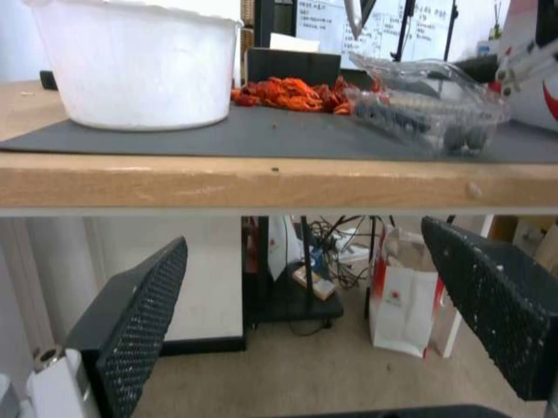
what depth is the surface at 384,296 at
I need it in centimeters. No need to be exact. 111 centimeters
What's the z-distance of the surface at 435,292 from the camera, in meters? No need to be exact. 1.05 meters
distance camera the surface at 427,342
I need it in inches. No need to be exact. 44 inches
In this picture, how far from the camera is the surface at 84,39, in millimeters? 253 millimeters
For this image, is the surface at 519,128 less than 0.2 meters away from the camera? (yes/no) no
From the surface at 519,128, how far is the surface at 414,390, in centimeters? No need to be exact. 85 centimeters
